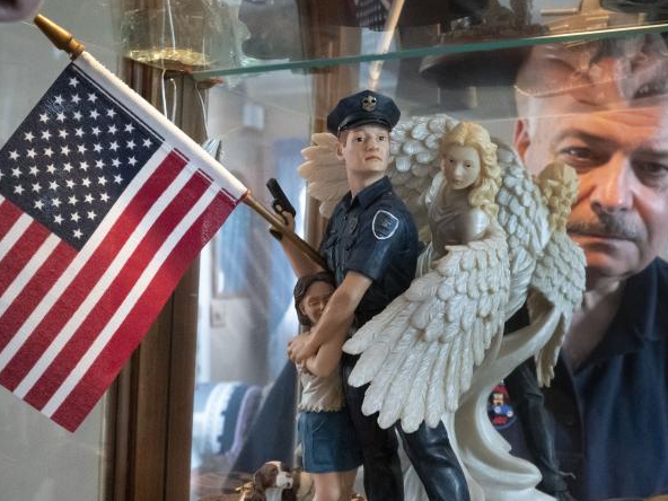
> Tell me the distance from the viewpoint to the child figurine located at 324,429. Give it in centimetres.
roughly 89.3 cm
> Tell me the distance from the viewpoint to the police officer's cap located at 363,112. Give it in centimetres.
roughly 86.0 cm
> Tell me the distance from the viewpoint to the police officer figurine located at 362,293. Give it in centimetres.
roughly 85.2 cm
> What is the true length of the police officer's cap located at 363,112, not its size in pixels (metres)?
roughly 0.036 m
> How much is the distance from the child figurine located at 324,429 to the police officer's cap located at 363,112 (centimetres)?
roughly 17.2 cm
